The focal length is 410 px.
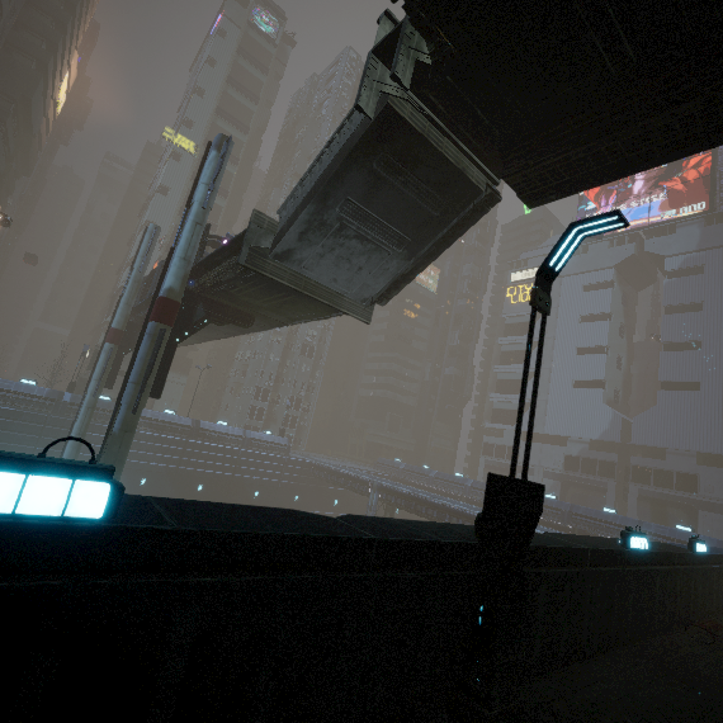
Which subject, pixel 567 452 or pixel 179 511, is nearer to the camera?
pixel 179 511

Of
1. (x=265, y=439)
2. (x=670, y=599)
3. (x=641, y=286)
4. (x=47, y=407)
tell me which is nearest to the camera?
(x=670, y=599)

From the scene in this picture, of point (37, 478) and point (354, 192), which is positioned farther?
point (354, 192)

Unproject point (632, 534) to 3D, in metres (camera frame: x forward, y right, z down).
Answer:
(9.88, 6.58, 4.20)

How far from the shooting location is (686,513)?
176 ft

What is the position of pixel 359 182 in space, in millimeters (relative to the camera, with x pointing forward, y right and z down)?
(11641, -63, -5207)

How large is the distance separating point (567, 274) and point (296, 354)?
53166 mm

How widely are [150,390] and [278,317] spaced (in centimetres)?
639

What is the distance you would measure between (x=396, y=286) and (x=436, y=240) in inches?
101

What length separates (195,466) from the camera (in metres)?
43.5

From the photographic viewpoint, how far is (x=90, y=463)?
322 centimetres

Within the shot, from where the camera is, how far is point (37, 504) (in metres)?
2.91

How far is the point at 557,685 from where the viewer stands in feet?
21.7

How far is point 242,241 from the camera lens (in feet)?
42.4

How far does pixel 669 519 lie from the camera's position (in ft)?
180

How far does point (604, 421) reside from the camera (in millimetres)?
64374

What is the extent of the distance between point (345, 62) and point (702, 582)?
294 ft

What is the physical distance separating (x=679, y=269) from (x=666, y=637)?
70059 mm

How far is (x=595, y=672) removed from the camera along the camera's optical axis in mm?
7416

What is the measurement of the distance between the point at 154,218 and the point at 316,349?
102 ft

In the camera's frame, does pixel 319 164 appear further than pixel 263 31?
No

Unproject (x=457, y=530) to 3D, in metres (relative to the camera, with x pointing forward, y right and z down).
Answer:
(6.81, 1.59, 2.82)

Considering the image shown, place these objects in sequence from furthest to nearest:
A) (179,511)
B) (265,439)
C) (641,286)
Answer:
(641,286) > (265,439) > (179,511)
